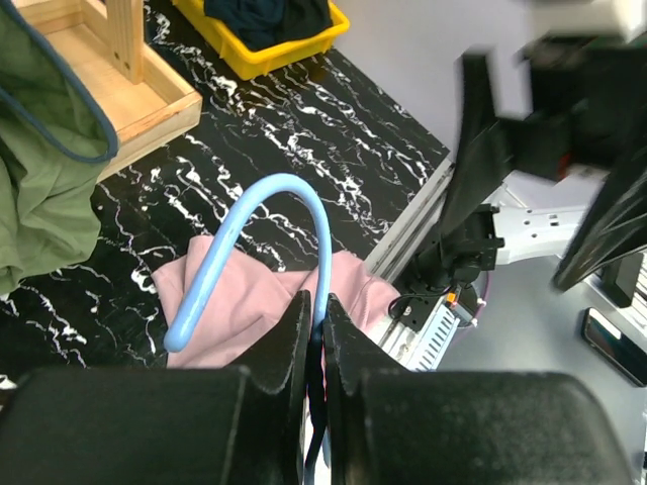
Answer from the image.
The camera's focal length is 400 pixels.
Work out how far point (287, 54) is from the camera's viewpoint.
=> ~26.1in
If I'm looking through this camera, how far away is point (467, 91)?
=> ~10.1in
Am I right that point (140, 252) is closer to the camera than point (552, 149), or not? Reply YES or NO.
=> NO
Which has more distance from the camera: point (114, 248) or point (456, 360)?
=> point (456, 360)
